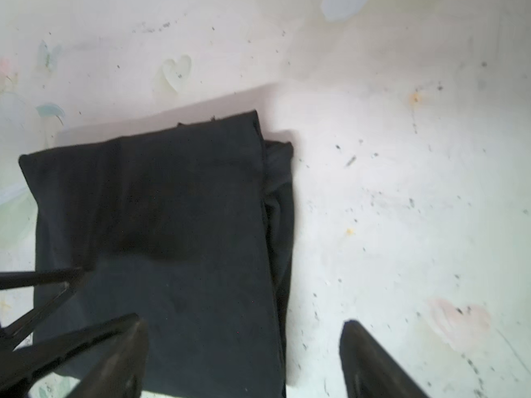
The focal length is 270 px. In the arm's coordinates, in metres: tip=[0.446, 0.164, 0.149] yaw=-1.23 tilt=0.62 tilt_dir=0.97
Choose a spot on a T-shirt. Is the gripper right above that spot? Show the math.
T-shirt: at (166, 218)
Spot straight below the gripper: (309, 249)
Error right in the picture ≈ -0.122 m
Error up in the picture ≈ 0.021 m
Picture right, in the arm's axes = (cos(yaw), sin(yaw)) = (cos(-1.23), sin(-1.23)) = (0.334, -0.942)
Picture up, in the arm's axes = (-sin(yaw), cos(yaw)) = (0.942, 0.334)
Move = error right × picture right + error up × picture up = -0.122 × (0.334, -0.942) + 0.021 × (0.942, 0.334) = (-0.021, 0.122) m
Target = tip + move = (0.446, 0.164) + (-0.021, 0.122) = (0.425, 0.286) m
Length of the move = √((-0.021)² + 0.122²) = 0.124 m
Lined up (within 0.02 m)? 0.124 ≥ 0.02, so no
